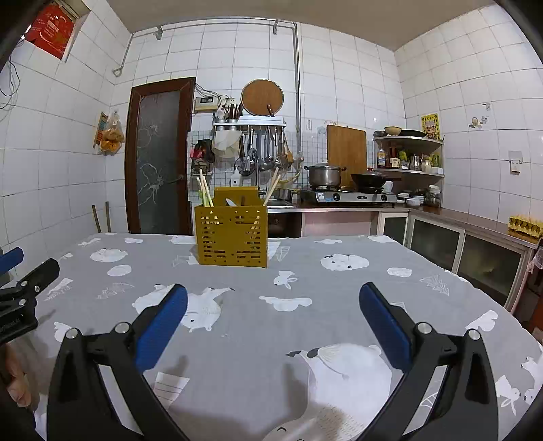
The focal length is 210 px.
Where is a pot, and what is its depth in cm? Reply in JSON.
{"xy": [323, 175], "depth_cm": 140.5}
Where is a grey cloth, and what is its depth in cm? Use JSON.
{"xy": [244, 388], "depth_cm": 14.7}
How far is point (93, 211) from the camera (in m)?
1.277
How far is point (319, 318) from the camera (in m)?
0.256
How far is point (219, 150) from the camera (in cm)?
145.6
